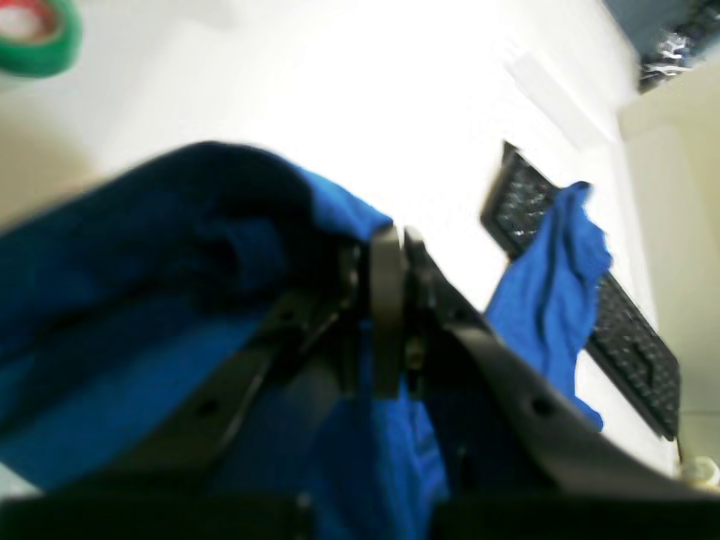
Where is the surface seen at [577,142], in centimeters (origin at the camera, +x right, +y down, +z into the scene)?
(34.0, -19.9, 62.3)

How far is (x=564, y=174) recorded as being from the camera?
0.56 metres

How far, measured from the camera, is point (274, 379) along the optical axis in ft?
0.24

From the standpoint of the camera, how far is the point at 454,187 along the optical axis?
40.2cm

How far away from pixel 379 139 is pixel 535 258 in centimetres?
21.5

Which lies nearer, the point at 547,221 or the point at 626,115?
the point at 547,221

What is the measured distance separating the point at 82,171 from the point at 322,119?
0.558 feet

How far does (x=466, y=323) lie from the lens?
82 millimetres

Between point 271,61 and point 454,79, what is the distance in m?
0.24

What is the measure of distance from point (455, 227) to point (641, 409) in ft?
1.19

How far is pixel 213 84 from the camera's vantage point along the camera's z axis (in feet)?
0.89

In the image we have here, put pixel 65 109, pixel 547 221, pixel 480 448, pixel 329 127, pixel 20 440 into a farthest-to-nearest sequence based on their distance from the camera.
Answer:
pixel 547 221, pixel 329 127, pixel 65 109, pixel 20 440, pixel 480 448

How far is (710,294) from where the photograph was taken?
600 millimetres

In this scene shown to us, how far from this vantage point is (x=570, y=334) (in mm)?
437

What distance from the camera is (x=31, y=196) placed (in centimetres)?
19.5

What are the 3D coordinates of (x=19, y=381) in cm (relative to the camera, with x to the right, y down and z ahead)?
(-13.0, 4.3, 16.0)

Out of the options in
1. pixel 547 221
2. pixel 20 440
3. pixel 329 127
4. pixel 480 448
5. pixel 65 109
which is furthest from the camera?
pixel 547 221

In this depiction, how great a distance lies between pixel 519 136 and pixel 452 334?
50.8cm

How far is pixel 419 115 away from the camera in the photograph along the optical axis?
402 mm

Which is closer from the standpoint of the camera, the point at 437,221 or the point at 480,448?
the point at 480,448

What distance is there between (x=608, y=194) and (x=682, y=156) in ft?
0.64

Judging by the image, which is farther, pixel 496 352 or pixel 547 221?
pixel 547 221

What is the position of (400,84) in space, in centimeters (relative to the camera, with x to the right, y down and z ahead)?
(4.0, -18.1, 39.8)
